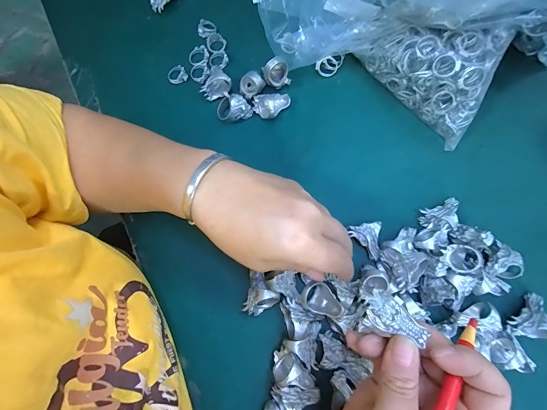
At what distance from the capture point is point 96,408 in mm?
185

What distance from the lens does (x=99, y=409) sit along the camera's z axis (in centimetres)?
18.6

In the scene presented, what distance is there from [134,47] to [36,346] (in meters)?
0.356

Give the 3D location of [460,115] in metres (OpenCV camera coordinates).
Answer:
(0.184, -0.088, 0.316)

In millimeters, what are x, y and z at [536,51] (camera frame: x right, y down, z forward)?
(287, -167, 352)

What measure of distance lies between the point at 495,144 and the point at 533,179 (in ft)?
0.159

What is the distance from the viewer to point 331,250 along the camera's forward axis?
218 mm

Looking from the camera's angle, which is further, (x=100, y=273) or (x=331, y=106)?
(x=331, y=106)

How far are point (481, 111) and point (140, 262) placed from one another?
0.391 m

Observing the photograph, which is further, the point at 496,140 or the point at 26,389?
the point at 496,140

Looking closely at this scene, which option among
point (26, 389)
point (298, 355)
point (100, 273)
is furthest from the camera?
point (298, 355)

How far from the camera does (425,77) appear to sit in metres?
0.309

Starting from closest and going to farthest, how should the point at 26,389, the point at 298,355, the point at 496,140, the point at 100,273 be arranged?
the point at 26,389 → the point at 100,273 → the point at 298,355 → the point at 496,140

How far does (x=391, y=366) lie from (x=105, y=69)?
0.421 m

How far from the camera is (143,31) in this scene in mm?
392

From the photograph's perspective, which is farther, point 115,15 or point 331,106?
point 115,15

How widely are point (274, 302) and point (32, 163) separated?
0.213 metres

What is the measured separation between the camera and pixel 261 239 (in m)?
0.208

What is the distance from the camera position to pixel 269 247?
0.208 meters

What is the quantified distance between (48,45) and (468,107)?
1.733 m

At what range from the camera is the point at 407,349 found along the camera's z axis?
0.611ft

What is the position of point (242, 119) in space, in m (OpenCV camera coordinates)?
(-0.035, -0.093, 0.351)

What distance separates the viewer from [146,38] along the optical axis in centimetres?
39.1
